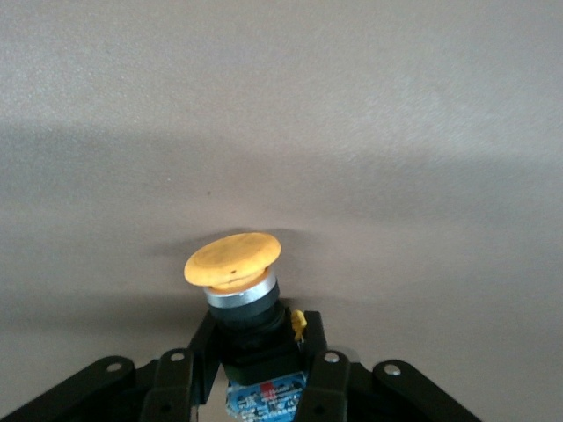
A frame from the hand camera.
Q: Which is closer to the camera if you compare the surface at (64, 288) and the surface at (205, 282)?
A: The surface at (205, 282), it seems.
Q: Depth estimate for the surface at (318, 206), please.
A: Maybe 16.0 cm.
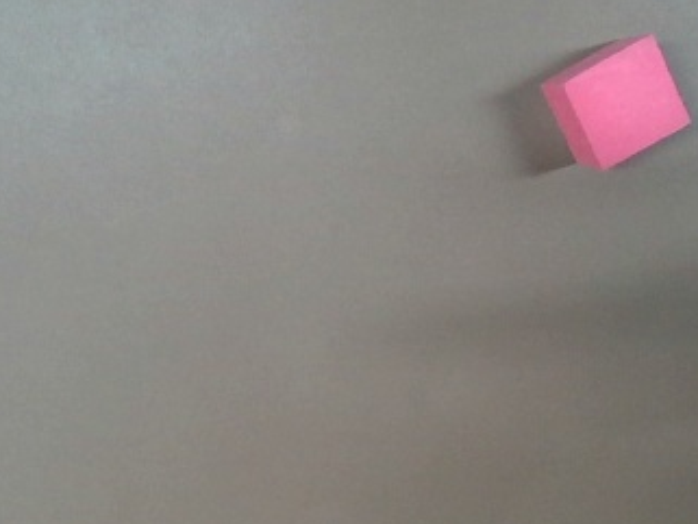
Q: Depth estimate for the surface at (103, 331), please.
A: Maybe 60.0 cm.
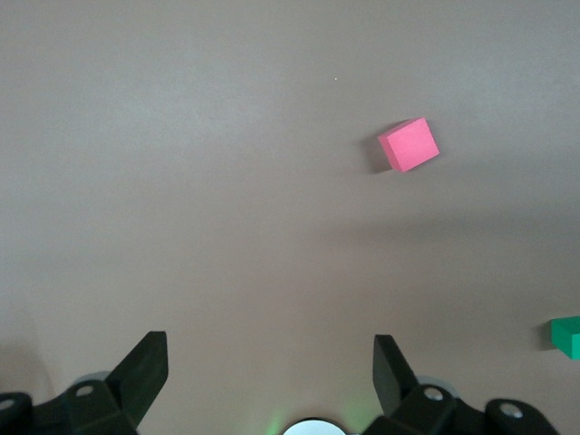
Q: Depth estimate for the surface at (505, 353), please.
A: Maybe 65.1 cm.
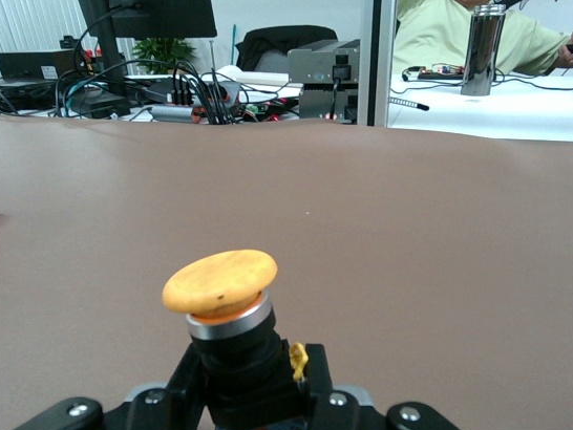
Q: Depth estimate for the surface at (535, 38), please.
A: Maybe 151.8 cm.
